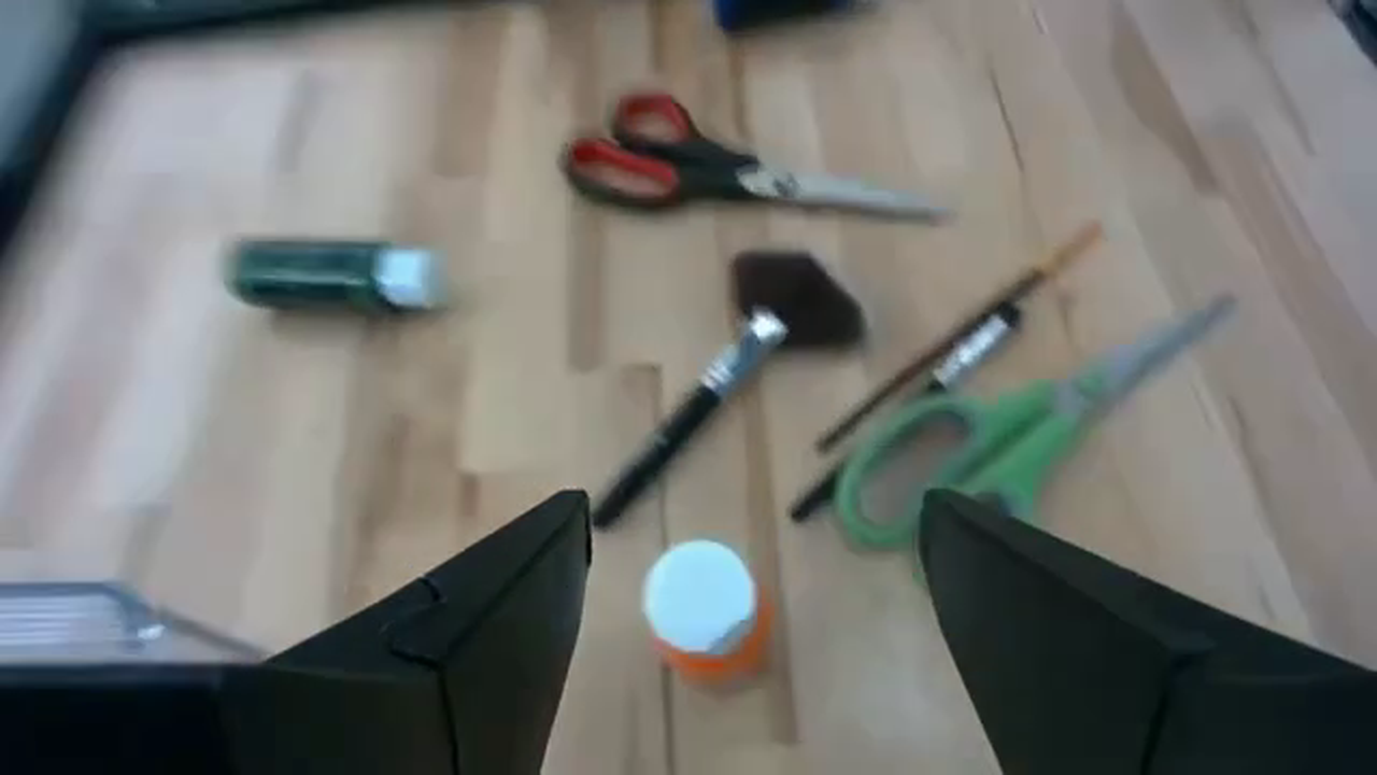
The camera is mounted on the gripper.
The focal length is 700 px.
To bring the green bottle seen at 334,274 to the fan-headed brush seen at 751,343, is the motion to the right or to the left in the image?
Right.
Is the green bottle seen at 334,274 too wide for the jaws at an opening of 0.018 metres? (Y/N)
Y.
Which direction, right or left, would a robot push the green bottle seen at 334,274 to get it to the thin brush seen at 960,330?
Right.
